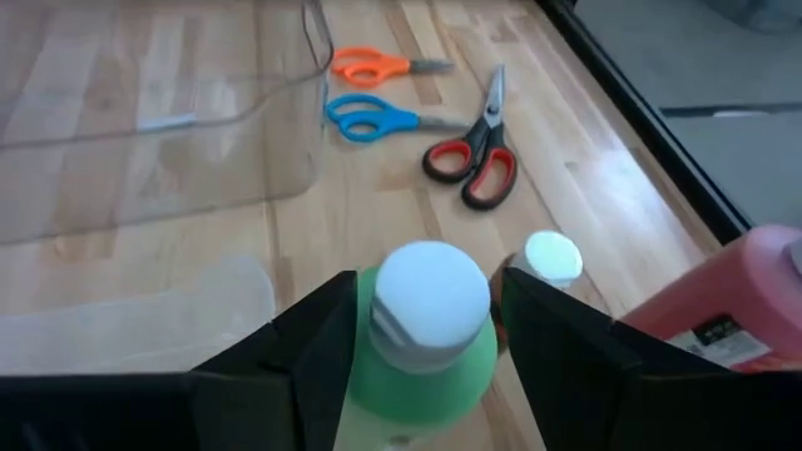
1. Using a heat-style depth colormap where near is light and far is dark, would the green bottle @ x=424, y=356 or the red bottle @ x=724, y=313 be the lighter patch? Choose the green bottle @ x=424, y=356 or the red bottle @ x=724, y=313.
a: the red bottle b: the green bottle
b
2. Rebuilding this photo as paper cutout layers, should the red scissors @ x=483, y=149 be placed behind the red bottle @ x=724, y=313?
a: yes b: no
a
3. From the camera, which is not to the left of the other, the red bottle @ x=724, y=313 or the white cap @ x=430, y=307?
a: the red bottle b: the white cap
a
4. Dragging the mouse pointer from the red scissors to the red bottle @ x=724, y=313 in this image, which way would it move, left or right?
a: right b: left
a
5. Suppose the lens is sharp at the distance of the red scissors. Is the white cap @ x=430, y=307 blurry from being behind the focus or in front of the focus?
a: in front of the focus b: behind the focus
a
